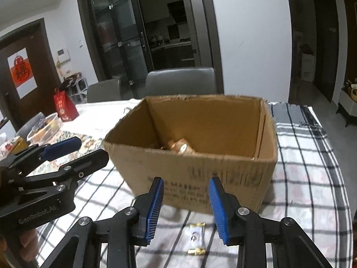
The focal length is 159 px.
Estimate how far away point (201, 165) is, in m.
0.166
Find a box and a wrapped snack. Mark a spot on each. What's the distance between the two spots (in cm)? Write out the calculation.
Box: pixel (197, 167), depth ≈ 16.9 cm
Wrapped snack: pixel (196, 237), depth ≈ 21.6 cm
Gap across the image ≈ 12.7 cm
Depth gap = 21.6 - 16.9 = 4.7 cm
Distance = sqrt(gap across the image^2 + depth gap^2) = sqrt(12.7^2 + 4.7^2) = 13.5 cm
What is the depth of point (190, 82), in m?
0.666
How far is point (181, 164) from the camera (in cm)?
17.5
